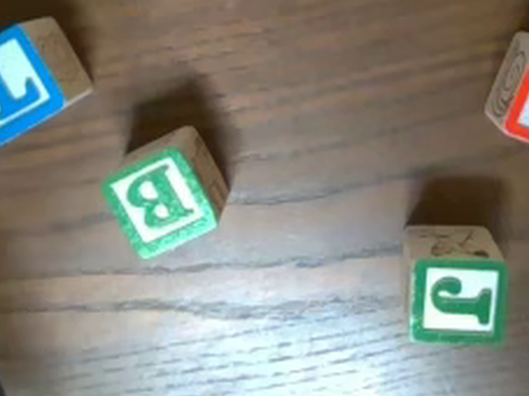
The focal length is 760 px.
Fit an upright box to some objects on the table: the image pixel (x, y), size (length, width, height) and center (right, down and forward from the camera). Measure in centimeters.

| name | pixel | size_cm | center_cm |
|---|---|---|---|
| wooden letter block | [455, 276] | [3.5, 3.1, 3.0] | [6.3, 2.7, 26.3] |

